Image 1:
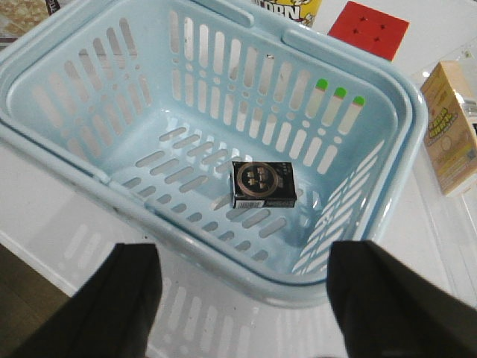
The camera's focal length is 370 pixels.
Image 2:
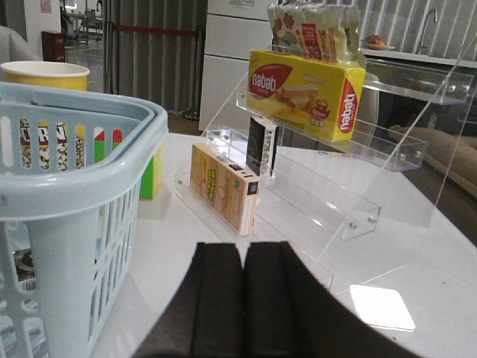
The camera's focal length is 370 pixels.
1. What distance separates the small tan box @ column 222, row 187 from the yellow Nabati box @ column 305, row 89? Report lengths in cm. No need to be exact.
17 cm
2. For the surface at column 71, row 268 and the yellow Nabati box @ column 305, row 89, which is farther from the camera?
the yellow Nabati box @ column 305, row 89
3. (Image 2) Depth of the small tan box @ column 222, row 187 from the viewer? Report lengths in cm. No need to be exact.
52 cm
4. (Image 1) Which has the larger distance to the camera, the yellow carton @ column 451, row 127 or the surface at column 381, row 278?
the yellow carton @ column 451, row 127
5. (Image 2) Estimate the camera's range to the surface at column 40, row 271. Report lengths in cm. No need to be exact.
22 cm
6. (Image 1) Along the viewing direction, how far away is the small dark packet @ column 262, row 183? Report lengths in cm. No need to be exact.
42 cm
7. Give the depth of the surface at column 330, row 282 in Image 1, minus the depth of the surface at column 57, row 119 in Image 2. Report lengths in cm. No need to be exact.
-27 cm
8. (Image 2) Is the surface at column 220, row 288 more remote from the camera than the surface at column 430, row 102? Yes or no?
no
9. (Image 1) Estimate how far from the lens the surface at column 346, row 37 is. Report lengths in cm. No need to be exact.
47 cm
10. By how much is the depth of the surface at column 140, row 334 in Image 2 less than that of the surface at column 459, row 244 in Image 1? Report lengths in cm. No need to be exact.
10 cm
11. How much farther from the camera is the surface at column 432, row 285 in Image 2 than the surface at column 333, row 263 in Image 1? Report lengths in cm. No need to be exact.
35 cm
